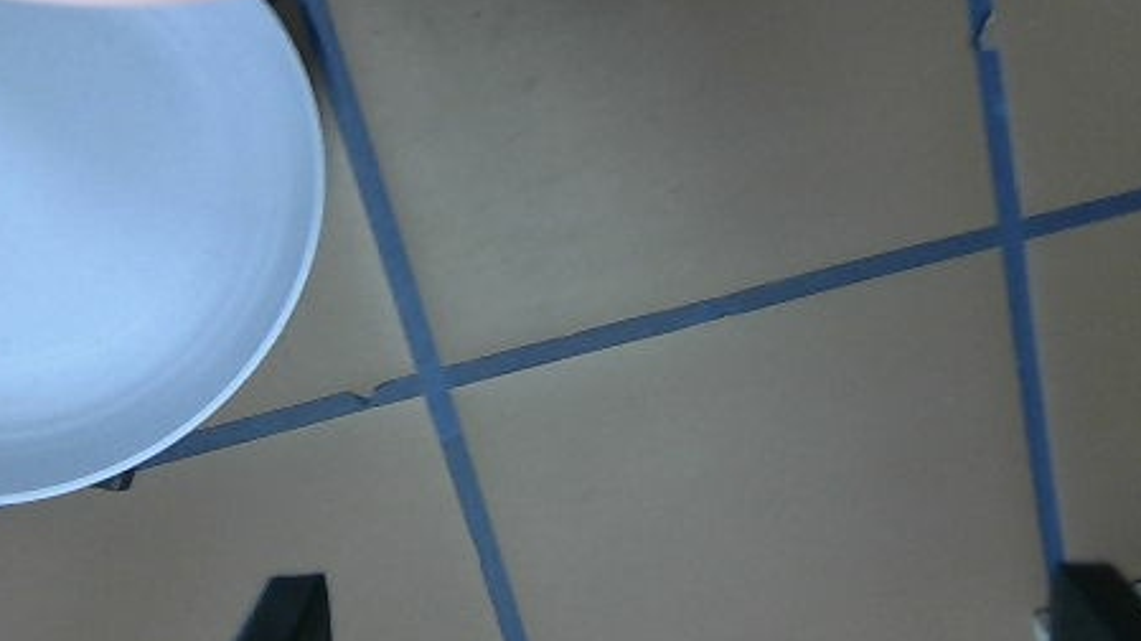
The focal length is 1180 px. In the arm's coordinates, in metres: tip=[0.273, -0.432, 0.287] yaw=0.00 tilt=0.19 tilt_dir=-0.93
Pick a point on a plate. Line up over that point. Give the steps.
Plate: at (49, 212)
Where the gripper would land: (536, 131)
Gap right in the image ≈ -0.171 m
Gap up in the image ≈ -0.015 m
Image right, in the arm's axes = (cos(yaw), sin(yaw)) = (cos(0.00), sin(0.00)) = (1.000, 0.000)
Image up, in the arm's axes = (-sin(yaw), cos(yaw)) = (0.000, 1.000)
Move = gap right × image right + gap up × image up = -0.171 × (1.000, 0.000) + (-0.015) × (0.000, 1.000) = (-0.171, -0.015) m
Goal = tip + move = (0.273, -0.432) + (-0.171, -0.015) = (0.102, -0.447) m
Length of the move = √((-0.171)² + (-0.015)²) = 0.172 m
Lined up before moving (within 0.02 m)? 0.172 ≥ 0.02, so no
